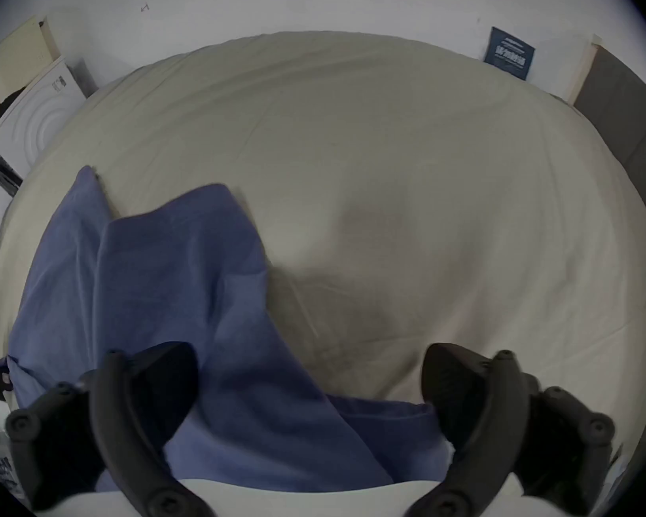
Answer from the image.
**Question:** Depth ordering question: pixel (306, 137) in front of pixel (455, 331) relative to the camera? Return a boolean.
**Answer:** false

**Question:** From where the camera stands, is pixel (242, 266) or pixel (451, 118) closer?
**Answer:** It looks like pixel (242, 266) is nearer.

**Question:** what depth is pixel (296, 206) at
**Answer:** The depth is 0.143 metres.

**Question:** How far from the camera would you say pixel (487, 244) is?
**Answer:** Roughly 0.129 metres.

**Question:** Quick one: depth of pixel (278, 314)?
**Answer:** Looks like 0.118 metres.

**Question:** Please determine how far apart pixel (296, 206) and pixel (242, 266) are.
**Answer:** roughly 0.051 metres

